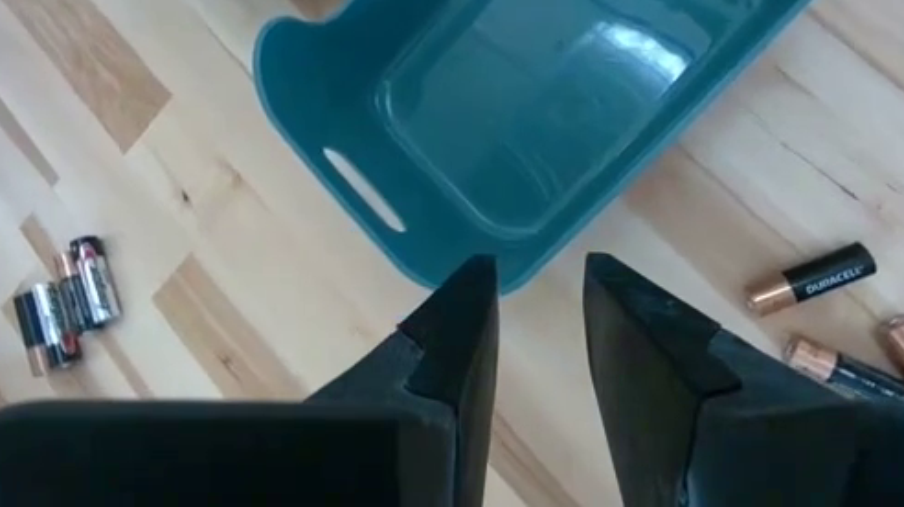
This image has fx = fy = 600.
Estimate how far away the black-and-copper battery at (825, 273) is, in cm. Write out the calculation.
True span ≈ 5.0 cm
Edge pixels: (749, 304), (872, 255)
Span in the image = √((872 − 749)² + (304 − 255)²) = 132 px
Distance from the camera = focal length × true span ÷ span in the image = 600 × 5.0 ÷ 132 = 22.7 cm
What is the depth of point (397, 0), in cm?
27.2
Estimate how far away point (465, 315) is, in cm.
8.0
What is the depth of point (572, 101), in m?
0.28
